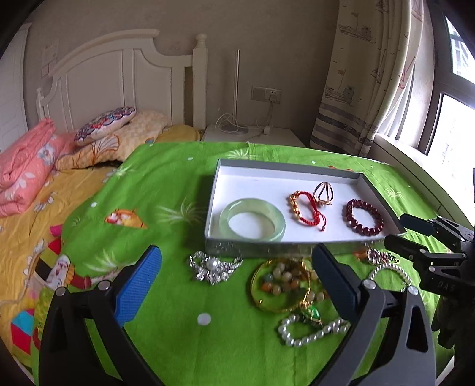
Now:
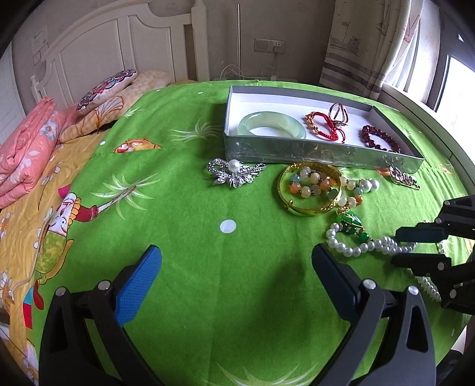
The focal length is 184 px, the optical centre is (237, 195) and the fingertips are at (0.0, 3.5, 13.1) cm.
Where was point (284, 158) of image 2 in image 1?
[260, 255]
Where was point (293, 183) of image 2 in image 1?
[265, 282]
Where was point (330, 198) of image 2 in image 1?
[299, 296]
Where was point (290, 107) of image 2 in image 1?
[277, 182]
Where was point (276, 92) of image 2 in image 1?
[264, 166]
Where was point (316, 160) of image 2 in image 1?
[292, 254]
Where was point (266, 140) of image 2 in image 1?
[243, 243]
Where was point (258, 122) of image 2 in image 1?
[240, 209]
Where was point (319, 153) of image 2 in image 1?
[296, 248]
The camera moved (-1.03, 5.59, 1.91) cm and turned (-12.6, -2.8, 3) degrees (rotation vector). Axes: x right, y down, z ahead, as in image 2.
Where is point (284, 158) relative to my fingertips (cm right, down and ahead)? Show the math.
In image 1: (260, 255)
Lens distortion: too large to triangulate
Depth by eye ≈ 17.3 cm
Right of the camera ≈ 4.6 cm
Down from the camera ≈ -3.7 cm
From the fingertips = (right, down, depth) − fingertips = (4.6, -3.7, 17.3) − (0.0, 3.5, 13.1) = (4.6, -7.2, 4.2) cm
Between the fingers? no
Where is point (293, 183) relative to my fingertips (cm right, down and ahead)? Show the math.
In image 1: (265, 282)
Lens distortion: too large to triangulate
Depth by eye ≈ 15.6 cm
Right of the camera ≈ 5.0 cm
Down from the camera ≈ -1.1 cm
From the fingertips = (right, down, depth) − fingertips = (5.0, -1.1, 15.6) − (0.0, 3.5, 13.1) = (5.0, -4.6, 2.5) cm
Between the fingers? no
